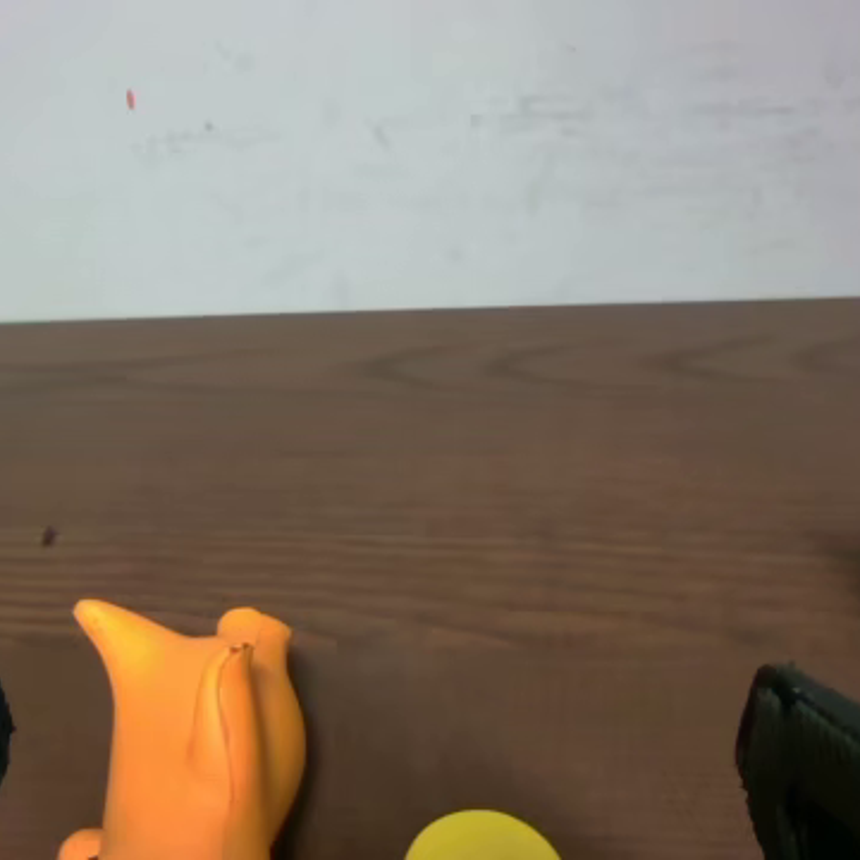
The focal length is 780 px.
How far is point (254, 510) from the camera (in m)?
0.41
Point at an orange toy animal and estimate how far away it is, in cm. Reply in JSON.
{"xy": [204, 775], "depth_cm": 20.3}
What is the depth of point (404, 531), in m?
0.39
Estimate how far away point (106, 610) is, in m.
0.26
